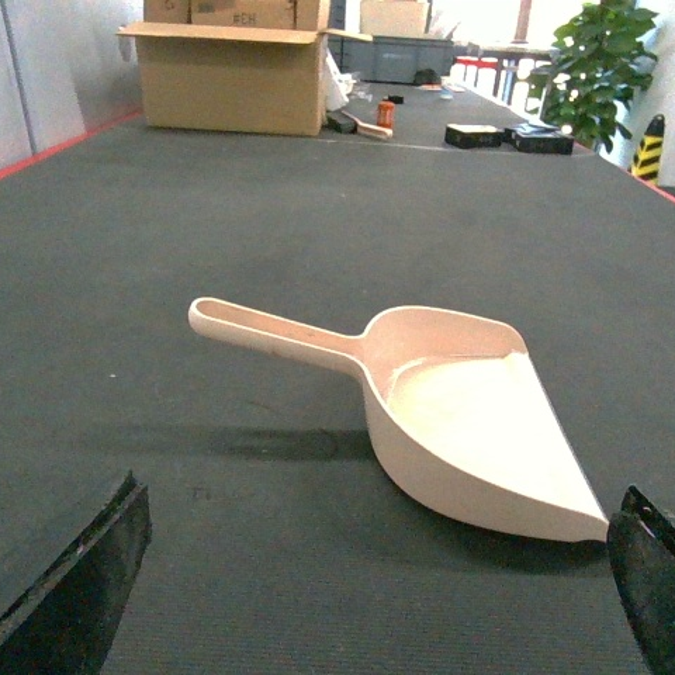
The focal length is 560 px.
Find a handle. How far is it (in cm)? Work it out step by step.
Location: (218, 319)
Endpoints: (188, 311), (358, 358)
Apparent span = √((358 − 188)² + (358 − 311)²) = 176 px
True span ≈ 12.3 cm
Distance from the camera = focal length × true span ÷ apparent span = 560 × 12.3 ÷ 176 = 39.1 cm
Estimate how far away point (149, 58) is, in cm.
145.6
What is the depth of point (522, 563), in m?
0.324
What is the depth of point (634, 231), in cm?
88.4
